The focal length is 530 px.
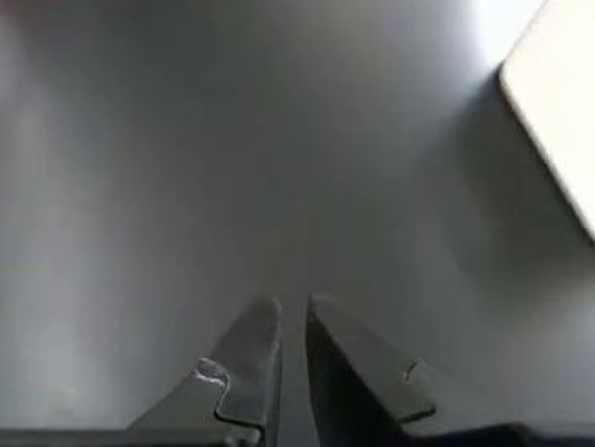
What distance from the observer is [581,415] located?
0.222 metres

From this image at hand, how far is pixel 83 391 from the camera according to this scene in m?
0.180

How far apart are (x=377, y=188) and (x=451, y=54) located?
97 millimetres

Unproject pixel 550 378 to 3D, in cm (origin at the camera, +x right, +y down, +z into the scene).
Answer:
(10.4, 6.4, 22.5)

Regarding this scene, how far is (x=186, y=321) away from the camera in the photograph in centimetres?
19.9

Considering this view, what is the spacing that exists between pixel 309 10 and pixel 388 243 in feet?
0.434

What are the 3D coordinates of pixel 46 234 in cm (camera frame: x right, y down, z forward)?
(-9.9, 0.4, 19.9)

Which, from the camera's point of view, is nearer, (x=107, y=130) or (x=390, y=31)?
(x=107, y=130)

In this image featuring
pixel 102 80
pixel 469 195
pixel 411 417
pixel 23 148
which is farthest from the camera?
pixel 469 195

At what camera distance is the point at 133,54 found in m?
0.242

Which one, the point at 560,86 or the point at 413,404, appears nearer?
the point at 413,404

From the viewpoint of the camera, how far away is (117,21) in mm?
248

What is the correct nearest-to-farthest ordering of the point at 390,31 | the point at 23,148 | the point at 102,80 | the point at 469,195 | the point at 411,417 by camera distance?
the point at 411,417, the point at 23,148, the point at 102,80, the point at 469,195, the point at 390,31

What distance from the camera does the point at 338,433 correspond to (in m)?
0.083

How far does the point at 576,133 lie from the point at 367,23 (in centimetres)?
11.5

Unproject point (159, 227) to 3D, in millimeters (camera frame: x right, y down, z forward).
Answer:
(-57, 2, 211)

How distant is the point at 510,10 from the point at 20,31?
26.3cm

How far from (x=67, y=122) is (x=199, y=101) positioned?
0.059 meters

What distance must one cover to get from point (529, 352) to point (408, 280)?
58mm

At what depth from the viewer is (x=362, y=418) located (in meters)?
0.072

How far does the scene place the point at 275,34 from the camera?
10.47 inches

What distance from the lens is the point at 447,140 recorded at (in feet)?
0.865
